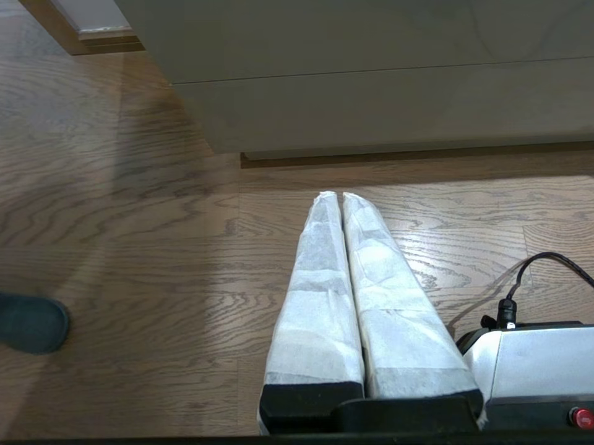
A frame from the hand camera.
Q: How far away from the viewer does the spot at pixel (473, 193) sit? Answer in millimeters.
A: 898mm
Q: distance from camera to the spot at pixel (31, 115)? Answer in millimeters.
A: 1038mm
Q: Determine whether the spot at pixel (120, 88) is positioned farther from the camera than the spot at pixel (225, 311). (yes/no)
A: yes
Q: What's the distance from my viewpoint to the spot at pixel (81, 112)? Answer in millimeters.
A: 1031mm
Q: please estimate depth for the spot at pixel (184, 261)
Answer in millimeters.
A: 902mm
Q: Is distance camera to the spot at pixel (19, 143) smaller than 500mm? (yes/no)
A: no
Q: How far do you reckon the spot at pixel (473, 193) is from the spot at pixel (184, 261)? Answer in millimeters.
A: 663mm
Q: Give the 3D distance separating the spot at pixel (19, 143) and the spot at pixel (81, 112). Answer in millimeters.
A: 170mm
